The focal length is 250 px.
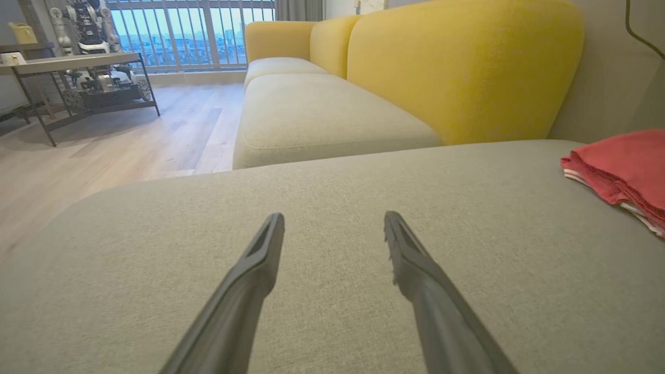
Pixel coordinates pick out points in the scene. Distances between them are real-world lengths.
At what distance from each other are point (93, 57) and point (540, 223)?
7.302ft

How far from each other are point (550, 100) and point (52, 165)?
2.110 metres

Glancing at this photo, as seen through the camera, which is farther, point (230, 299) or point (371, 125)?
point (371, 125)

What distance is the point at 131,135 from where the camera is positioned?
1.605 meters

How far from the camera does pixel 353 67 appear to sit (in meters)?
1.419

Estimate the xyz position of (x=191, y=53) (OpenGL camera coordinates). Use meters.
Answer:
(-1.860, 1.918, -3.276)

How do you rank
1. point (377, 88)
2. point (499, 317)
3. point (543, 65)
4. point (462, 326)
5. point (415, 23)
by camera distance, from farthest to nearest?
point (377, 88), point (415, 23), point (543, 65), point (499, 317), point (462, 326)

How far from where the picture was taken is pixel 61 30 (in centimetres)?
183.7

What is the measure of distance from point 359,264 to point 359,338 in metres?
0.065

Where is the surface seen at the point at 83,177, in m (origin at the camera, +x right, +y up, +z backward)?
(-1.168, 0.098, -1.138)

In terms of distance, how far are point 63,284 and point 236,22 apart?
12.962 ft

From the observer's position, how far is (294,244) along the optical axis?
0.816 ft

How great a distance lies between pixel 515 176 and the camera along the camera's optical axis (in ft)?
1.212

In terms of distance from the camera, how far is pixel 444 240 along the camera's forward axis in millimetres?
255

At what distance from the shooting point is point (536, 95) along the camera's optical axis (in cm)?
62.9

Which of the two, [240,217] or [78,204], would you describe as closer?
[240,217]

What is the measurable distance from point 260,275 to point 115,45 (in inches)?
121.17

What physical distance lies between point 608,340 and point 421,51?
857mm

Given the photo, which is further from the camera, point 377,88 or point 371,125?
point 377,88

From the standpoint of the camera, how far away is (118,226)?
0.284 meters

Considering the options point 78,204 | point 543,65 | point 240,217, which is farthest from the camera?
point 543,65

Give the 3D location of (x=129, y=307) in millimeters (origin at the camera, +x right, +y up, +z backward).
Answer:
(-161, -87, -195)

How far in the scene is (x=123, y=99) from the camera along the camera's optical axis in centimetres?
218.5
